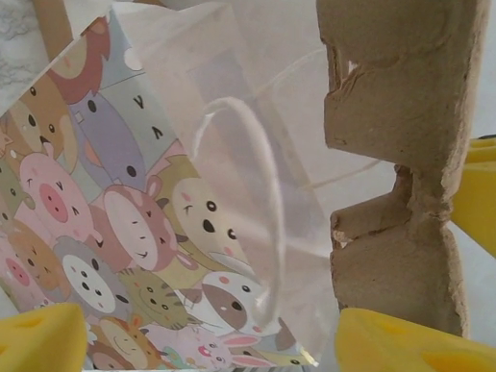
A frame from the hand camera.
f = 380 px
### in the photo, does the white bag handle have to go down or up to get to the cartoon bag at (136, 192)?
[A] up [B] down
A

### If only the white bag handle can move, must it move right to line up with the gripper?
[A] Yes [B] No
B

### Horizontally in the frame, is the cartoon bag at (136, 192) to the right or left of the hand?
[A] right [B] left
B

